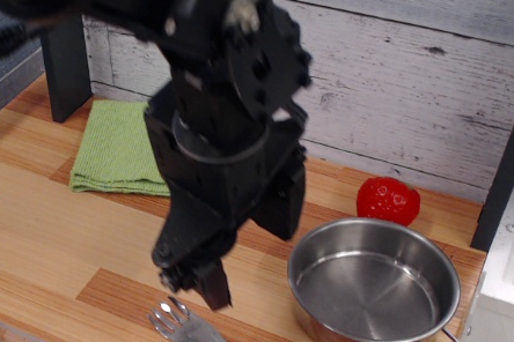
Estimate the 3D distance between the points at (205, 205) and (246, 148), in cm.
5.0
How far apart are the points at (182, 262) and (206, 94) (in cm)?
9.2
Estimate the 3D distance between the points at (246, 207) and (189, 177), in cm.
2.9
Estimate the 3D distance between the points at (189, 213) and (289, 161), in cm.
6.3
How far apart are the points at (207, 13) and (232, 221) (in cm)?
13.8
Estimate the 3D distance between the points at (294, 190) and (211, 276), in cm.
6.4
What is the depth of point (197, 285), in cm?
33.6
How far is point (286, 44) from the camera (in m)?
0.255
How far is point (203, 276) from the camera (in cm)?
32.4
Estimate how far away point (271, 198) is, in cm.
36.9
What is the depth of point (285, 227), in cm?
37.8
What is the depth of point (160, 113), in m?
0.300
